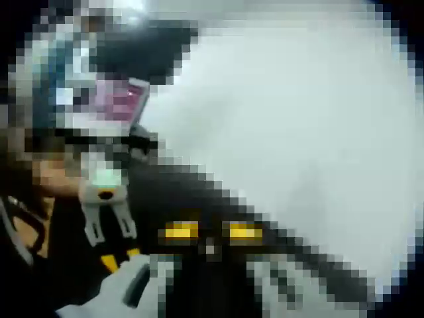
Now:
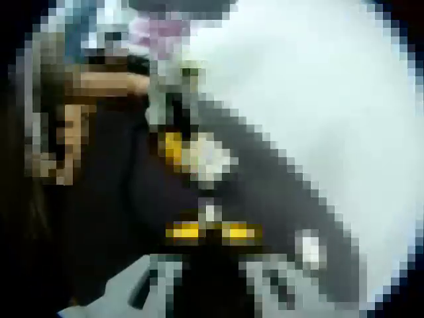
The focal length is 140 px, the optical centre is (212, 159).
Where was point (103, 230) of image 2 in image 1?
on the gripper
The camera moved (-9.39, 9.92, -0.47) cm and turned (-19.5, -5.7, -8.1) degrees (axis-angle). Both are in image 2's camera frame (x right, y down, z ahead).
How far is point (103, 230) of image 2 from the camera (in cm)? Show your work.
Same point in image 1: it moves with the camera, so can't triangulate
Depth by eye ≈ 7.6 cm
